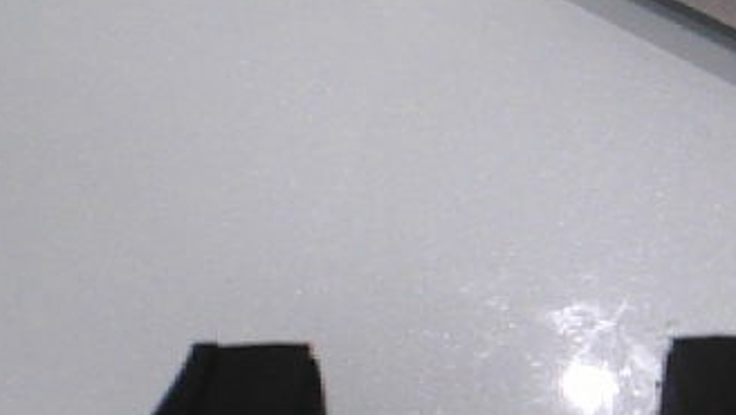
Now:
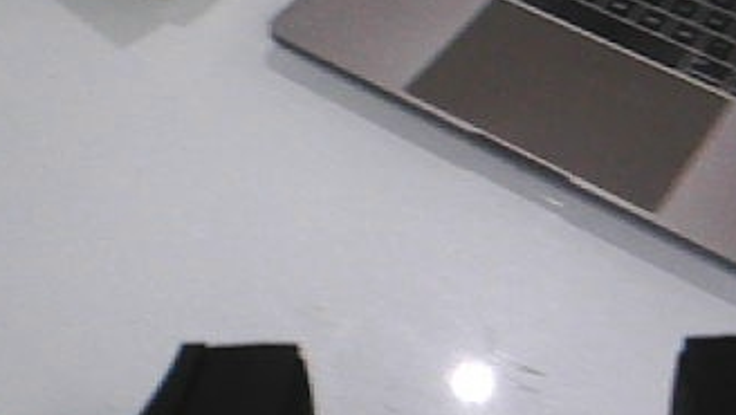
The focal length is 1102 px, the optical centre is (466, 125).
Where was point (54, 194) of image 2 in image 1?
[277, 141]
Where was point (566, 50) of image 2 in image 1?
out of view
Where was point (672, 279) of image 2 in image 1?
out of view
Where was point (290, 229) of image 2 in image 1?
[607, 207]
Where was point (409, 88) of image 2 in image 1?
out of view
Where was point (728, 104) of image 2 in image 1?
out of view
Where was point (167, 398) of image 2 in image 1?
on the gripper
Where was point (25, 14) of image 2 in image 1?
out of view
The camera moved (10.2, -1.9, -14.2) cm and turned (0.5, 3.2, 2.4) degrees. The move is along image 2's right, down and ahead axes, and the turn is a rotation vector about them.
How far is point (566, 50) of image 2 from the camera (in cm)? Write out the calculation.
In image 1: out of view, so can't triangulate
Depth ~ 55.4 cm
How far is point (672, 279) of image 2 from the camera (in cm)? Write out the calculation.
In image 1: out of view, so can't triangulate
Depth ~ 47.5 cm
